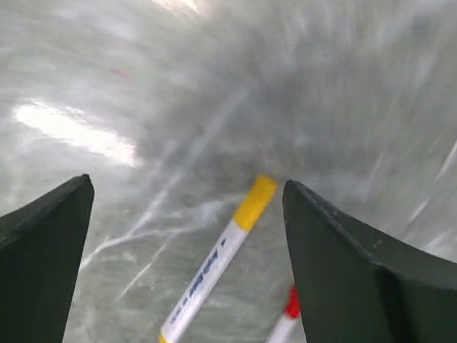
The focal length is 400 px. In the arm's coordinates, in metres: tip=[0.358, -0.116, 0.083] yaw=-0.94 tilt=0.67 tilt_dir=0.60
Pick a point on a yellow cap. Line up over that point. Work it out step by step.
Yellow cap: at (263, 189)
Spot straight below the gripper: (191, 143)
Gap right in the image ≈ 0.040 m
Gap up in the image ≈ -0.024 m
Image right, in the arm's axes = (cos(yaw), sin(yaw)) = (cos(-0.94), sin(-0.94)) = (0.590, -0.808)
Image up, in the arm's axes = (-sin(yaw), cos(yaw)) = (0.808, 0.590)
Move = gap right × image right + gap up × image up = 0.040 × (0.590, -0.808) + (-0.024) × (0.808, 0.590) = (0.004, -0.046) m
Target = tip + move = (0.358, -0.116) + (0.004, -0.046) = (0.362, -0.162) m
Distance to move = √(0.004² + (-0.046)²) = 0.046 m
Lined up before moving (within 0.02 m)? 0.046 ≥ 0.02, so no
